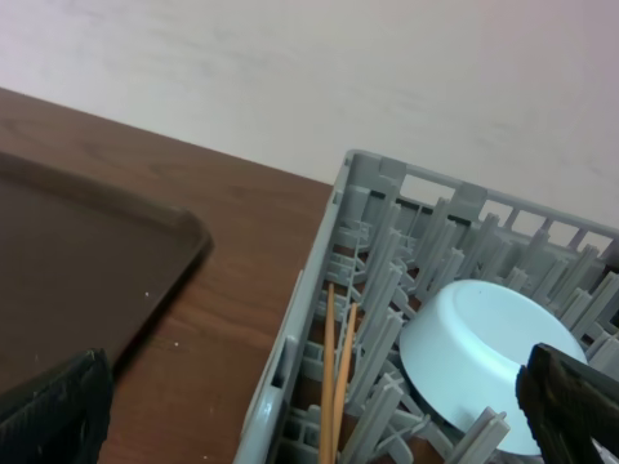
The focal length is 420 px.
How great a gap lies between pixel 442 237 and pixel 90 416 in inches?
13.98

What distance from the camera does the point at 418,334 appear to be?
28.0 centimetres

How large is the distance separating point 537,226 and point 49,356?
50.4 centimetres

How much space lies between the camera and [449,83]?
1.717ft

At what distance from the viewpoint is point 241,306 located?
1.155 feet

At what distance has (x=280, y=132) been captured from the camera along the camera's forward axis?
0.58m

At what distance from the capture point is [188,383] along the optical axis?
0.910 ft

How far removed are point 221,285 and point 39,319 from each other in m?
0.14

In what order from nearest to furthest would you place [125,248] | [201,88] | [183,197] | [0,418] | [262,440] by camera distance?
[0,418] < [262,440] < [125,248] < [183,197] < [201,88]

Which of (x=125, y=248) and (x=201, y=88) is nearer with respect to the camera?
(x=125, y=248)

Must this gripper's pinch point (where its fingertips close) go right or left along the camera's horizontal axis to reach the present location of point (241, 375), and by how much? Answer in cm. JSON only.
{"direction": "left", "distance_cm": 4.7}

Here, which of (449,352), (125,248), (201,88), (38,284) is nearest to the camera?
(449,352)

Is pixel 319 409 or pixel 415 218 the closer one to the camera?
pixel 319 409

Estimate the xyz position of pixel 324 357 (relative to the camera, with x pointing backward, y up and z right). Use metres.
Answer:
(-0.302, -0.091, 0.011)

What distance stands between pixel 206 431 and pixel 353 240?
258 mm

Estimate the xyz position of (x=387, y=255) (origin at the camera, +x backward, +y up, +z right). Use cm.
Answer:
(-34.4, -2.0, 6.4)

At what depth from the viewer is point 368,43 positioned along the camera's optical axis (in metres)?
0.52

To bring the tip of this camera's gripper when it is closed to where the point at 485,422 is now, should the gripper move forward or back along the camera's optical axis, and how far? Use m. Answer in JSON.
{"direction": "forward", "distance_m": 0.099}

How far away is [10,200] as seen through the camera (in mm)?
393

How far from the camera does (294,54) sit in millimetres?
536

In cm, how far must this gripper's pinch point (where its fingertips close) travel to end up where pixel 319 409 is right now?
19.1

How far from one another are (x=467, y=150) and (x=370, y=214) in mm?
180

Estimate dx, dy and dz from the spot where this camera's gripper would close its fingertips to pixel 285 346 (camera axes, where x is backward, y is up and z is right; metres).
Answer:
(-0.099, -0.018, -0.011)

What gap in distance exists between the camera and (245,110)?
0.58 meters

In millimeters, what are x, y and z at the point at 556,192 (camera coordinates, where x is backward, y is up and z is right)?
(-564, 53, 336)

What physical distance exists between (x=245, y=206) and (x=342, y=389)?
0.886 ft

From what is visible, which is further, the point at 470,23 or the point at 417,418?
the point at 470,23
